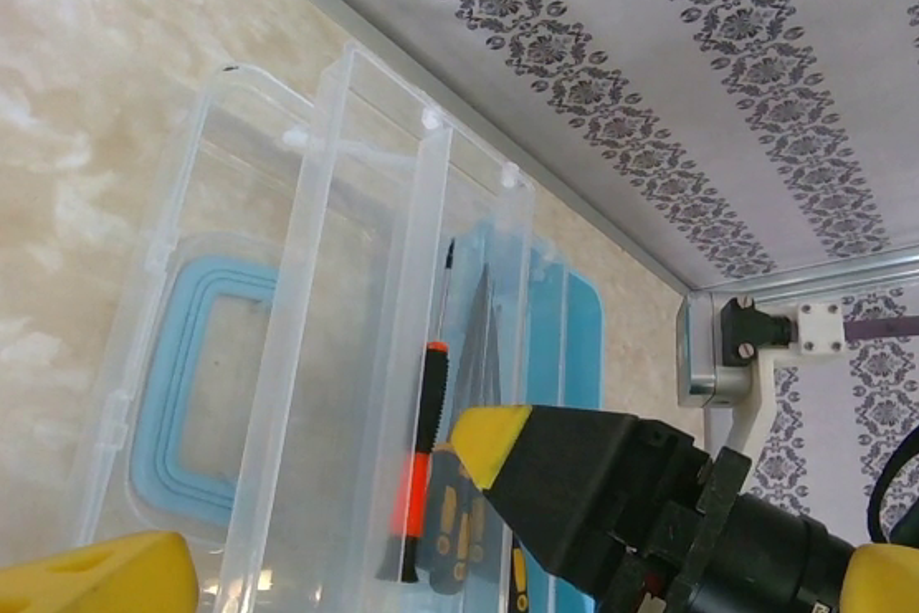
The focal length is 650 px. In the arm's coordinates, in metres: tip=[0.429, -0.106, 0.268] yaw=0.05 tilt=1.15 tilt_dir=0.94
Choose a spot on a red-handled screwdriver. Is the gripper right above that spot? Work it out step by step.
Red-handled screwdriver: pixel (410, 511)
Where the gripper would land: left of the picture
Offset right in the picture ≈ 0.107 m
Offset up in the picture ≈ 0.019 m
Picture right, in the arm's axes = (cos(yaw), sin(yaw)) = (cos(0.05), sin(0.05)) = (0.999, 0.050)
Picture up, in the arm's axes = (-sin(yaw), cos(yaw)) = (-0.050, 0.999)
Move = offset right * picture right + offset up * picture up = 0.107 * (0.999, 0.050) + 0.019 * (-0.050, 0.999) = (0.106, 0.024) m
New position = tip + move = (0.429, -0.106) + (0.106, 0.024) = (0.535, -0.082) m
Distance to move = sqrt(0.106^2 + 0.024^2) = 0.109 m
Lined up (within 0.02 m)? 0.109 >= 0.02, so no
